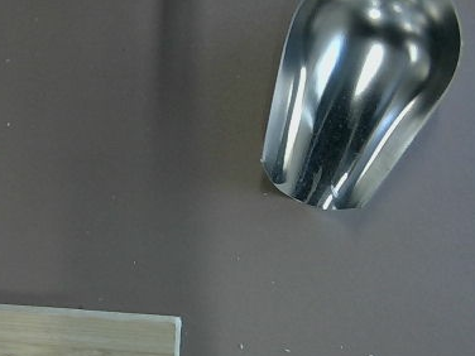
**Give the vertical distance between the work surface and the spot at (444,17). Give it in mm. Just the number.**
44

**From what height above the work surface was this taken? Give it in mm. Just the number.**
375

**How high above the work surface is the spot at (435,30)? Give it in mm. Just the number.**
39

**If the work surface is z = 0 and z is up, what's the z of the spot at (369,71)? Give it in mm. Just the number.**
25

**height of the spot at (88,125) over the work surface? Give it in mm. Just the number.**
0

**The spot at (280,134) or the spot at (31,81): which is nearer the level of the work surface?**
spot at (31,81)

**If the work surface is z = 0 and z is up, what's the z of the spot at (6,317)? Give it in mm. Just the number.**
16

